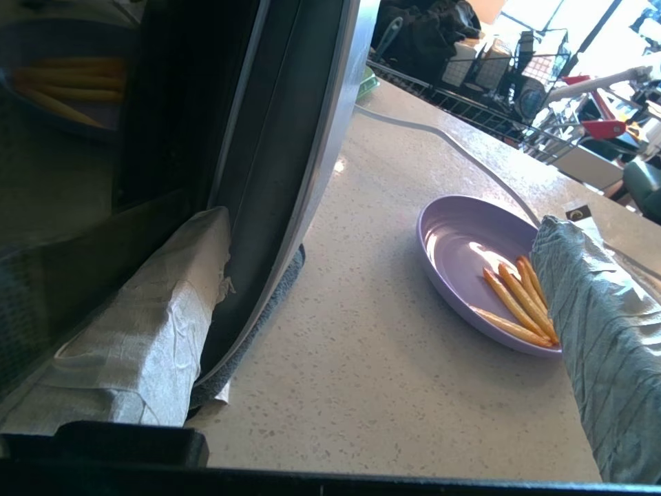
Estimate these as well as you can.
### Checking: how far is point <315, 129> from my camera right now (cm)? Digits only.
12

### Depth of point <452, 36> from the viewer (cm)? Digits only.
110

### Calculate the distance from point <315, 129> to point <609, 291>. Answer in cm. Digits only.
8

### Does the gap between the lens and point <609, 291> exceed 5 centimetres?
yes

